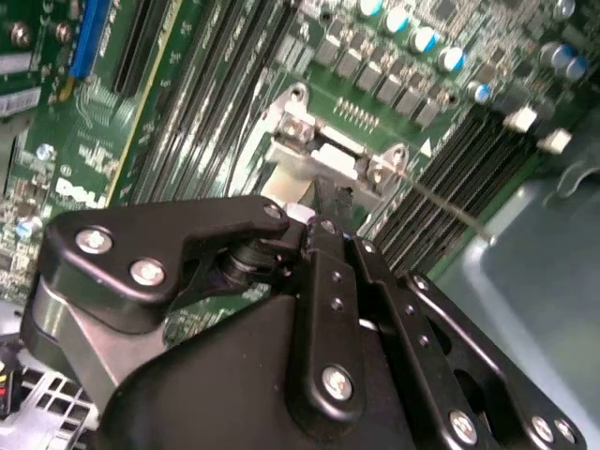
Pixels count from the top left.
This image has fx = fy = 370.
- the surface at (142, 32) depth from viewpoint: 146 millimetres.
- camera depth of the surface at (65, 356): 73 millimetres.
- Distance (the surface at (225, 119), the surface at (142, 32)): 47 millimetres.
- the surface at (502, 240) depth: 188 millimetres.
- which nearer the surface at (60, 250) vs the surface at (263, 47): The surface at (60, 250).
